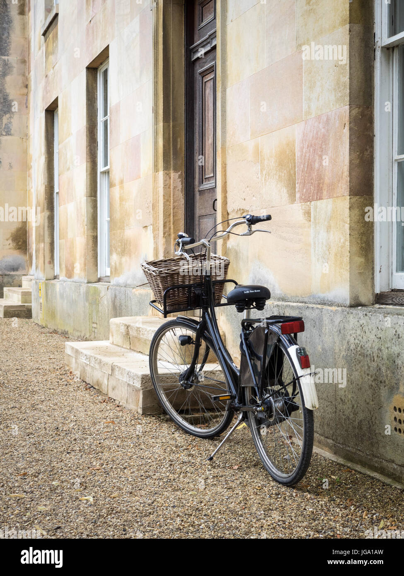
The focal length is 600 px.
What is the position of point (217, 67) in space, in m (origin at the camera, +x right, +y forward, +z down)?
(0.13, 4.99, -1.82)

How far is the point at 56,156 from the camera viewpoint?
11320 mm

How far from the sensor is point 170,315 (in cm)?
568

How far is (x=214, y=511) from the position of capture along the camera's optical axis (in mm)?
2787

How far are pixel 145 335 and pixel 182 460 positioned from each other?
1.84 meters

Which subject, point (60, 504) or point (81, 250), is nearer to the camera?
point (60, 504)

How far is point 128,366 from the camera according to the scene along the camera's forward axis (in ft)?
15.7

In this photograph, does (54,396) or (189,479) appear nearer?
(189,479)

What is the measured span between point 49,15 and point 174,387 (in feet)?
27.8

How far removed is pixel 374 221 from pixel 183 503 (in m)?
1.86

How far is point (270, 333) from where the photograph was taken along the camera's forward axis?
312 centimetres

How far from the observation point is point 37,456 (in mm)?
3664

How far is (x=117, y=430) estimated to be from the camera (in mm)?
4156

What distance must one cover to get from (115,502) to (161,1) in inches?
193

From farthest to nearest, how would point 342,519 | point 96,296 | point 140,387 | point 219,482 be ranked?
point 96,296 > point 140,387 > point 219,482 > point 342,519

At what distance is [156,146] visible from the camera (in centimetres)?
608

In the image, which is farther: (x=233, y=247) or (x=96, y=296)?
(x=96, y=296)

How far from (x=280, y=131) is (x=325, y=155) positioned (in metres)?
0.61

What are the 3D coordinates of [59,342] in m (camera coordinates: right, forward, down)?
(-2.11, 8.94, 0.80)

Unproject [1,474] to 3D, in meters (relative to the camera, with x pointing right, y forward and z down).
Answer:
(-1.11, 3.34, 1.03)

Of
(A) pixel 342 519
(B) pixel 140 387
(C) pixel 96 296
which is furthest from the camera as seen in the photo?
(C) pixel 96 296

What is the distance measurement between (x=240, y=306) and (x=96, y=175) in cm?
584

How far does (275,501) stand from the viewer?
9.46 ft
